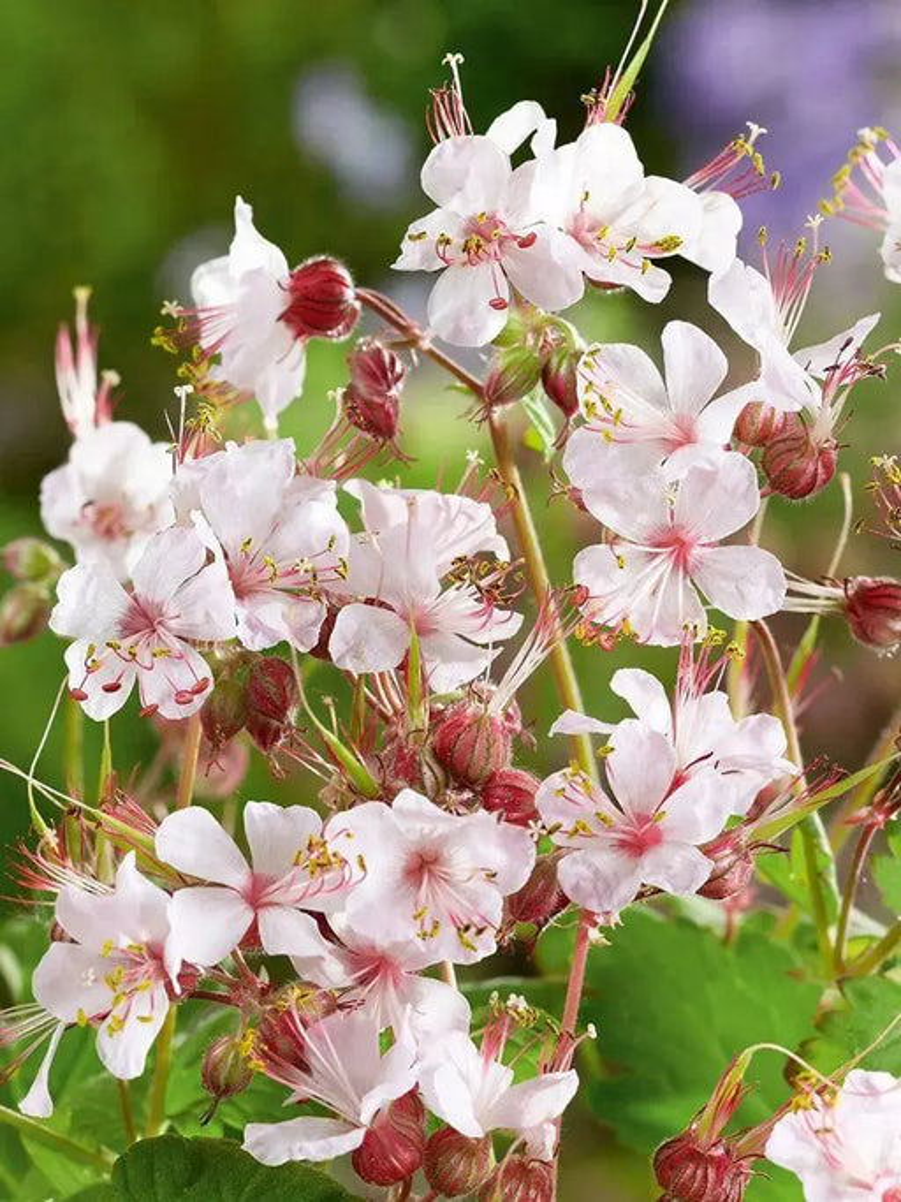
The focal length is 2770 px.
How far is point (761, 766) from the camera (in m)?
0.303
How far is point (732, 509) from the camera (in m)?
0.310
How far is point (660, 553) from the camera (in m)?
0.316
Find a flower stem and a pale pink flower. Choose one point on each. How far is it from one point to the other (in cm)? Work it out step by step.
Flower stem: at (812, 820), depth ~ 35.0 cm
Pale pink flower: at (488, 233), depth ~ 32.5 cm
Gap in the image plane ~ 8.2 cm
Depth gap = 35.0 - 32.5 = 2.5 cm
Straight-line distance = sqrt(gap in the image plane**2 + depth gap**2) = sqrt(8.2**2 + 2.5**2) = 8.6 cm
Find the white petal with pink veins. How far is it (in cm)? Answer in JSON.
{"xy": [301, 1139], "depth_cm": 29.6}
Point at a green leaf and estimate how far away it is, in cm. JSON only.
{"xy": [683, 1021], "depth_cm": 37.9}
